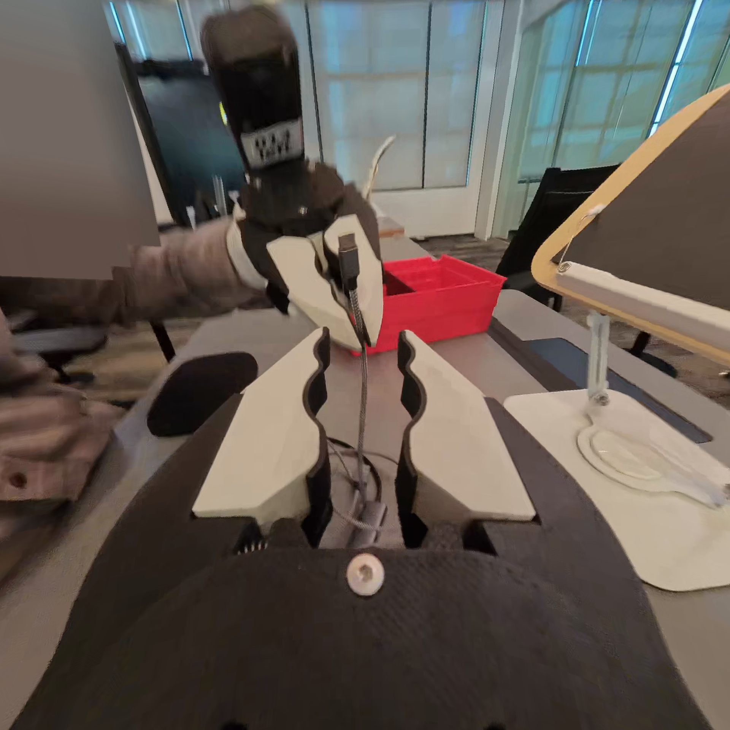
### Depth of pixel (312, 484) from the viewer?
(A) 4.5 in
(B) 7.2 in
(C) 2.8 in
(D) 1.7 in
C

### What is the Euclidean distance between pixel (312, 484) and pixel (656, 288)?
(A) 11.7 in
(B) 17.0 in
A

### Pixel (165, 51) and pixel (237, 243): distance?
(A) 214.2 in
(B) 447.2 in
A

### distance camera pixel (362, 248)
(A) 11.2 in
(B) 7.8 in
B

